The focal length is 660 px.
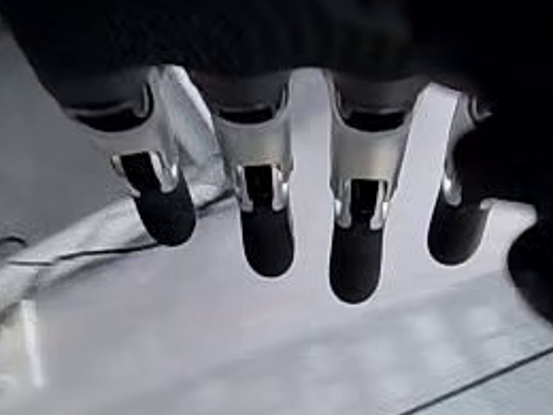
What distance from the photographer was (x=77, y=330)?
3.129ft

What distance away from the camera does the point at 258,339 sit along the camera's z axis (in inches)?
33.76

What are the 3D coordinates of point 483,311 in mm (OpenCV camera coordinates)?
(252, 124, 783)

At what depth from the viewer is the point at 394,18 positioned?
64mm

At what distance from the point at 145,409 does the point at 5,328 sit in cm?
27.7

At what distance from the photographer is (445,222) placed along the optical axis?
6.94 inches

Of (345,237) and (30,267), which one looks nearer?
(345,237)

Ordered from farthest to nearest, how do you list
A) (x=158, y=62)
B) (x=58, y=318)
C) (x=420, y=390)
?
(x=58, y=318), (x=420, y=390), (x=158, y=62)

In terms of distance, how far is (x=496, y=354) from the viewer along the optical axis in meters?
0.746

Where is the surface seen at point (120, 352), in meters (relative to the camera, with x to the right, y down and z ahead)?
(-0.216, 0.199, 0.911)

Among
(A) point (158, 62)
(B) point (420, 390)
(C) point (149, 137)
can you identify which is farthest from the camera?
(B) point (420, 390)

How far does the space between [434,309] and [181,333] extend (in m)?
0.343

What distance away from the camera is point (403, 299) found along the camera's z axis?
82.7cm

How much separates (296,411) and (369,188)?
0.670 metres

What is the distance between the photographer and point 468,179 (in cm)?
7.2

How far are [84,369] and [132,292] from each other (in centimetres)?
12.8

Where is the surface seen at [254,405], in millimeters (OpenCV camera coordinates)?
(-29, 246, 803)

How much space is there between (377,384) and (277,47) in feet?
2.429

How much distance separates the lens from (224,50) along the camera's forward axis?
0.257 feet

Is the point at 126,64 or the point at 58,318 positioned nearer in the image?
the point at 126,64

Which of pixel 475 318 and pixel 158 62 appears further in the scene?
pixel 475 318

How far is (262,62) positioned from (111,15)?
0.053 ft

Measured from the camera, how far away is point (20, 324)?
38.76 inches
